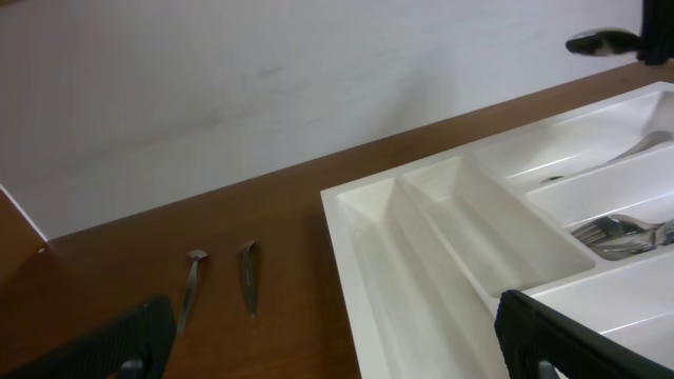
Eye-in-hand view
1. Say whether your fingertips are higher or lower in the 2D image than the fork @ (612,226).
lower
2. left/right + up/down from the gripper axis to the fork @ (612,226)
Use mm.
right by 240 / down by 86
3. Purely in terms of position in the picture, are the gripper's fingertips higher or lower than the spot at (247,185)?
lower
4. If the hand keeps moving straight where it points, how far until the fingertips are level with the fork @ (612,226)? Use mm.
182
